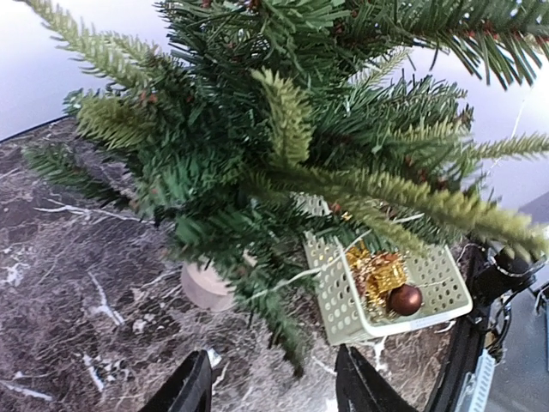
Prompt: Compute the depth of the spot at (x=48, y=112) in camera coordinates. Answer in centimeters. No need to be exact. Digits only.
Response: 40

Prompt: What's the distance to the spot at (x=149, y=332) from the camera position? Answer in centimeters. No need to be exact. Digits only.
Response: 26

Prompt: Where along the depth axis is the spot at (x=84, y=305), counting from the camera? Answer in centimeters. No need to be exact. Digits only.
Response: 25

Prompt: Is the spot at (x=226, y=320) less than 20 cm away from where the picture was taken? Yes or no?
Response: no

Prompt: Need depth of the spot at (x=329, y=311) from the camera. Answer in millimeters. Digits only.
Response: 320

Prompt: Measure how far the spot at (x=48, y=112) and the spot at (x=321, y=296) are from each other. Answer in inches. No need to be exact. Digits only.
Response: 21

